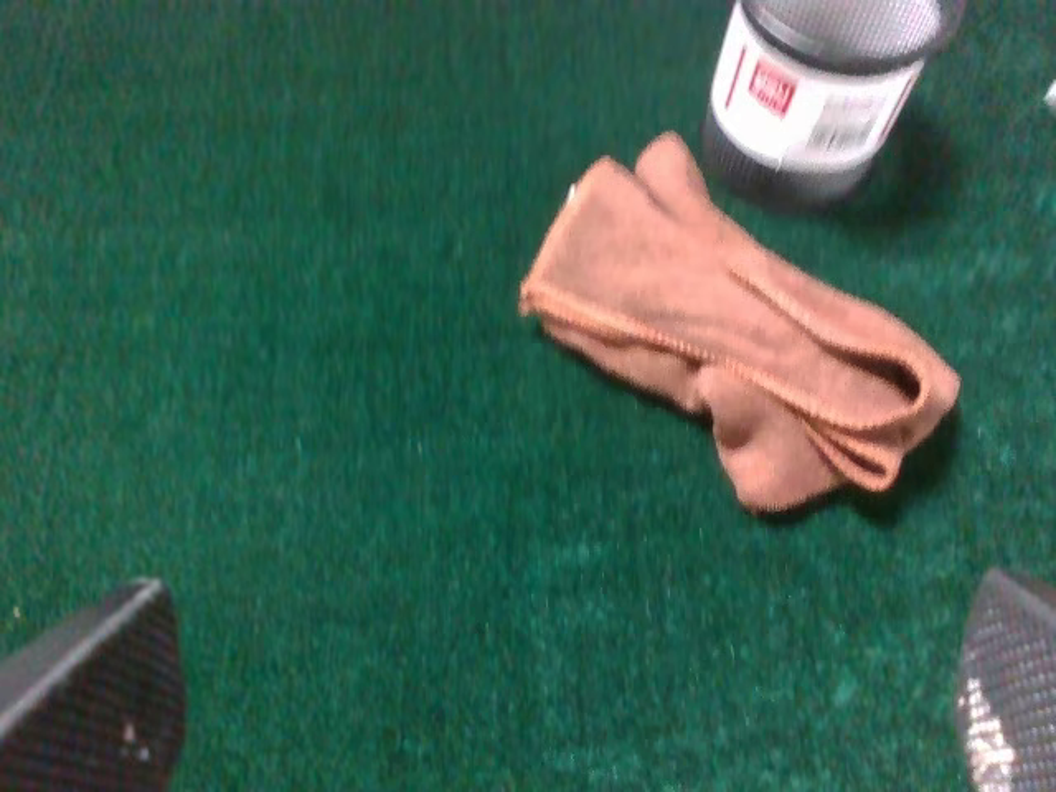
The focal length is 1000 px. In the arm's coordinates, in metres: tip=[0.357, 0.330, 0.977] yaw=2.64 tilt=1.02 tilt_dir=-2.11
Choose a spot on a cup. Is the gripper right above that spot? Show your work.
Cup: pixel (825, 91)
Going straight down, the gripper lands: below the image
Offset right in the image ≈ 0.115 m
Offset up in the image ≈ 0.268 m
Image right, in the arm's axes = (cos(yaw), sin(yaw)) = (cos(2.64), sin(2.64)) = (-0.877, 0.481)
Image up, in the arm's axes = (-sin(yaw), cos(yaw)) = (-0.481, -0.877)
Move = offset right * image right + offset up * image up = 0.115 * (-0.877, 0.481) + 0.268 * (-0.481, -0.877) = (-0.230, -0.180) m
Target = tip + move = (0.357, 0.330) + (-0.230, -0.180) = (0.127, 0.150) m
Length of the move = sqrt((-0.230)^2 + (-0.180)^2) = 0.292 m
Lined up (within 0.02 m)? 0.292 >= 0.02, so no
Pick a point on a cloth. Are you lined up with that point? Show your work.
Cloth: pixel (743, 353)
Going straight down, the gripper lands: below the image
Offset right in the image ≈ 0.084 m
Offset up in the image ≈ 0.178 m
Image right, in the arm's axes = (cos(yaw), sin(yaw)) = (cos(2.64), sin(2.64)) = (-0.877, 0.481)
Image up, in the arm's axes = (-sin(yaw), cos(yaw)) = (-0.481, -0.877)
Move = offset right * image right + offset up * image up = 0.084 * (-0.877, 0.481) + 0.178 * (-0.481, -0.877) = (-0.159, -0.116) m
Target = tip + move = (0.357, 0.330) + (-0.159, -0.116) = (0.198, 0.214) m
Length of the move = sqrt((-0.159)^2 + (-0.116)^2) = 0.197 m
Lined up (within 0.02 m)? 0.197 >= 0.02, so no
